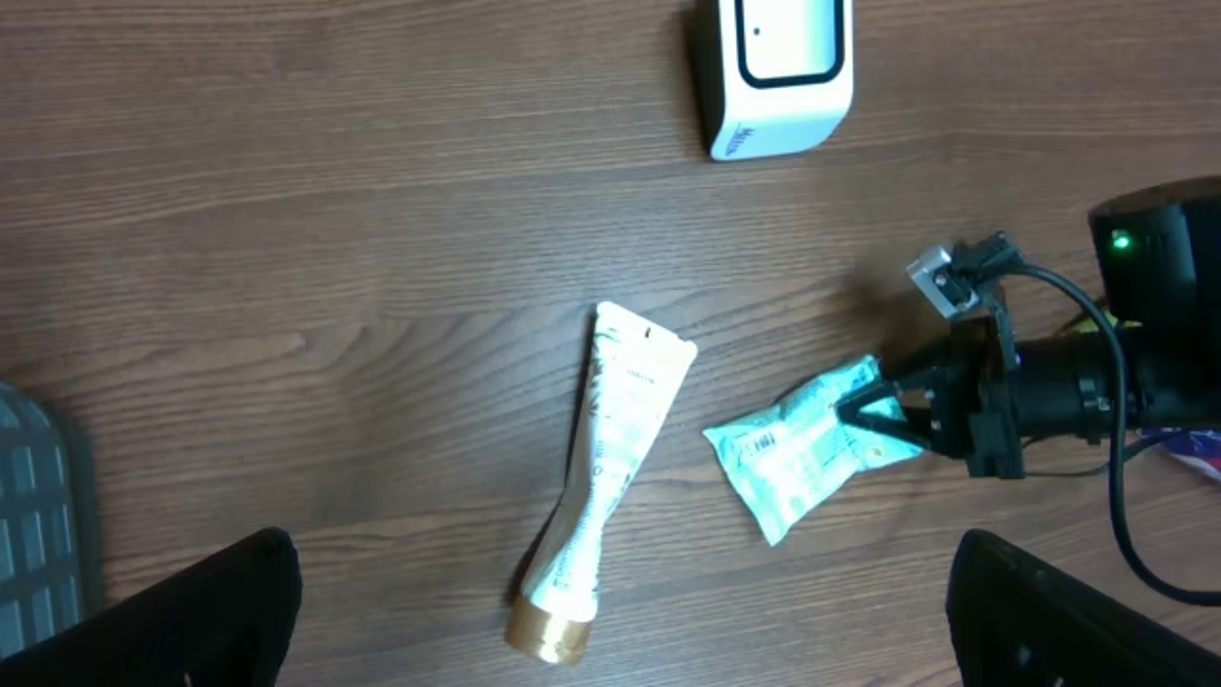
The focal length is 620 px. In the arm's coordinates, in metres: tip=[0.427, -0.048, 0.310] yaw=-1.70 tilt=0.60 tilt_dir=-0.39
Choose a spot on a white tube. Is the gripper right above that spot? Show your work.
White tube: at (641, 355)
Where the gripper would land: (526, 452)
Offset right in the picture ~ 0.070 m
Offset up in the picture ~ 0.062 m
Picture right, in the arm's axes = (cos(yaw), sin(yaw)) = (cos(-1.70), sin(-1.70)) = (-0.129, -0.992)
Picture up, in the arm's axes = (-sin(yaw), cos(yaw)) = (0.992, -0.129)
Move = offset right * picture right + offset up * picture up = 0.070 * (-0.129, -0.992) + 0.062 * (0.992, -0.129) = (0.052, -0.077) m
New position = tip + move = (0.427, -0.048) + (0.052, -0.077) = (0.479, -0.125) m
Distance to move = sqrt(0.052**2 + (-0.077)**2) = 0.093 m
Lined up (within 0.02 m)? 0.093 >= 0.02, so no
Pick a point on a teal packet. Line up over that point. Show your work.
Teal packet: at (790, 451)
Where the gripper would land: (526, 452)
Offset right in the picture ~ 0.175 m
Offset up in the picture ~ 0.003 m
Picture right, in the arm's axes = (cos(yaw), sin(yaw)) = (cos(-1.70), sin(-1.70)) = (-0.129, -0.992)
Picture up, in the arm's axes = (-sin(yaw), cos(yaw)) = (0.992, -0.129)
Move = offset right * picture right + offset up * picture up = 0.175 * (-0.129, -0.992) + 0.003 * (0.992, -0.129) = (-0.020, -0.174) m
New position = tip + move = (0.427, -0.048) + (-0.020, -0.174) = (0.407, -0.222) m
Distance to move = sqrt((-0.020)**2 + (-0.174)**2) = 0.175 m
Already lined up (within 0.02 m)? 0.175 >= 0.02, so no
